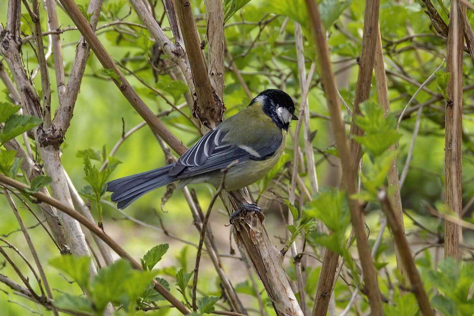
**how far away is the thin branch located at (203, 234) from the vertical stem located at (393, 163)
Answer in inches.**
6.3 inches

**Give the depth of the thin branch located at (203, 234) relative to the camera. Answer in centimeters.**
47.4 centimeters

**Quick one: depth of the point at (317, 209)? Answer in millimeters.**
420 millimeters

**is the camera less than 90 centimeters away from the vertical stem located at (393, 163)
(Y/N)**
Y

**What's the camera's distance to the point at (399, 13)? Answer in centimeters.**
74.3 centimeters

